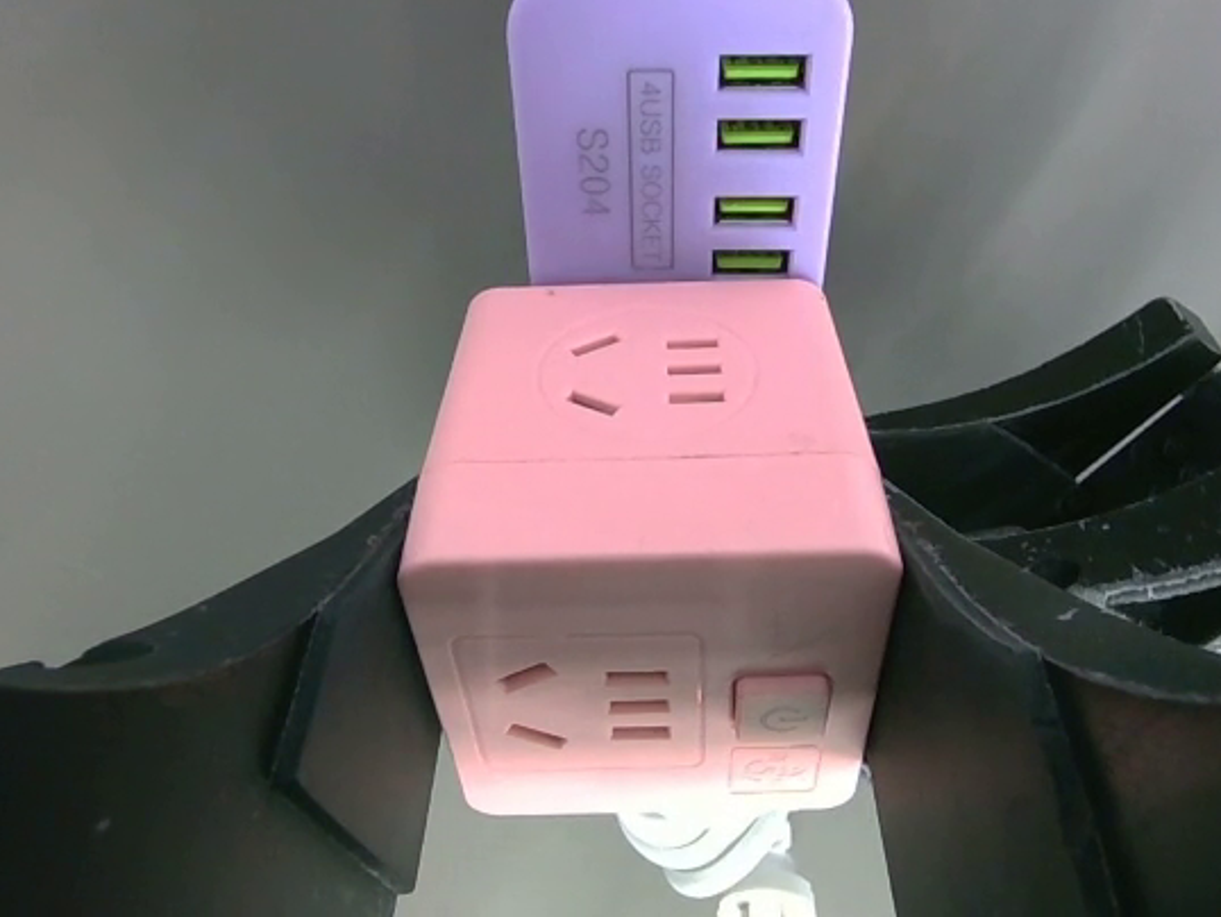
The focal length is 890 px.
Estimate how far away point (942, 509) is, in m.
0.21
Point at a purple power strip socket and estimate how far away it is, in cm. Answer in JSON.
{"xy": [677, 44], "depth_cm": 12.5}
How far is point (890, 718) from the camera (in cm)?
11.4
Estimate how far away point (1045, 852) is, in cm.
6.9
